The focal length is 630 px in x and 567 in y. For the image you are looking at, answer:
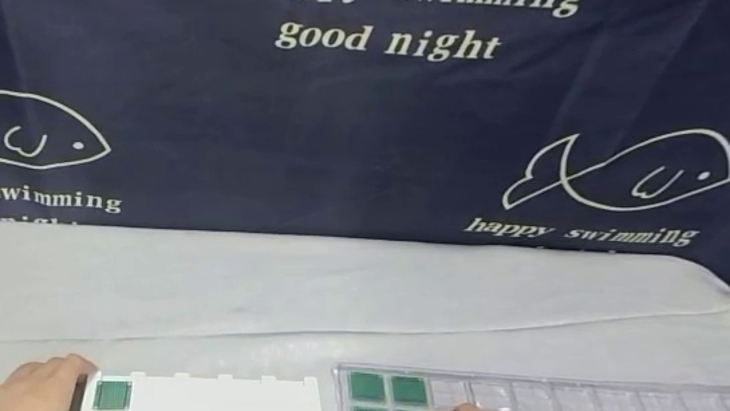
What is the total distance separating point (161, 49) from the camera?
1.708ft

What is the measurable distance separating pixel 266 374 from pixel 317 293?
0.131 m

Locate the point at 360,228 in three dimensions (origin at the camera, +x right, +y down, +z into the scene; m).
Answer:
(-0.006, 0.028, 0.704)

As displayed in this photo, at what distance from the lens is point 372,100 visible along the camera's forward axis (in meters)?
0.581

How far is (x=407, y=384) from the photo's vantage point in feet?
1.900

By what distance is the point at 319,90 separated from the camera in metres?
0.566

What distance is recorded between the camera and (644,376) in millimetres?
645

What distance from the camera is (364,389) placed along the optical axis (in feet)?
1.851

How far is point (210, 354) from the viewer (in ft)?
1.801

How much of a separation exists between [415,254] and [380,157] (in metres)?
0.152

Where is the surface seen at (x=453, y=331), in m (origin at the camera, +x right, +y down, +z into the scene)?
(0.085, 0.138, 0.647)

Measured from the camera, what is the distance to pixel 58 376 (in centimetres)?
43.1

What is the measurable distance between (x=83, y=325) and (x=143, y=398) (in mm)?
113

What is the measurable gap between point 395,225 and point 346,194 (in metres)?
0.082

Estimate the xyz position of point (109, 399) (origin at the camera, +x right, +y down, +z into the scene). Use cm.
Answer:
(-20.9, 17.9, 48.5)

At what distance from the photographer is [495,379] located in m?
0.604
